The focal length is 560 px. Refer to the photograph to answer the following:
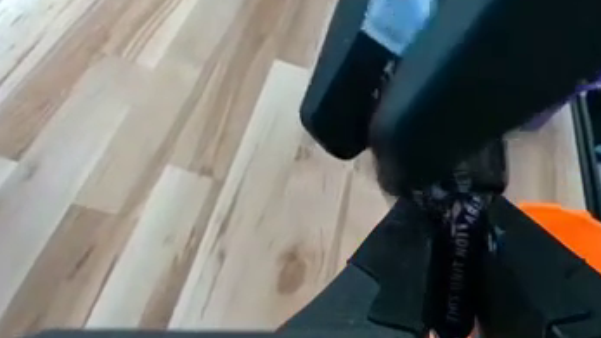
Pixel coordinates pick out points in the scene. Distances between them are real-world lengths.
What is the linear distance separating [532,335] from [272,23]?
0.52 metres

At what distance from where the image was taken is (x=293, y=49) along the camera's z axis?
540mm

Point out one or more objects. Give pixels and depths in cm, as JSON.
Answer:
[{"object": "dark candy", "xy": [451, 247], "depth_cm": 9.3}]

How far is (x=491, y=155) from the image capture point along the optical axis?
93 mm

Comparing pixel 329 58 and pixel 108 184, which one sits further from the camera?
pixel 108 184

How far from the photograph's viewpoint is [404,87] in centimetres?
7.5

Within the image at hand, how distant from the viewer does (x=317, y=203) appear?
0.44m

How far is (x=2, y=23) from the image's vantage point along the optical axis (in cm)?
48.6

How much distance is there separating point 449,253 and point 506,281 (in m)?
0.02

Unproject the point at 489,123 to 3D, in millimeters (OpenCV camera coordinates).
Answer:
(27, -6, 78)

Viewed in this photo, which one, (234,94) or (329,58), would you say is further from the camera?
(234,94)

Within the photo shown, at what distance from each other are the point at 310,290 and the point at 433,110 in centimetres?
33.9

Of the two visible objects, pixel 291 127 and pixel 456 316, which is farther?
pixel 291 127

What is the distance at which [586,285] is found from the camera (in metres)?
0.07

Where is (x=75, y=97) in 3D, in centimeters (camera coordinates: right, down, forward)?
(-16.8, -5.5, 45.7)

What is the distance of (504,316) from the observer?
0.08m

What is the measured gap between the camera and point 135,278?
0.38m

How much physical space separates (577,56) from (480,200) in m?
0.03
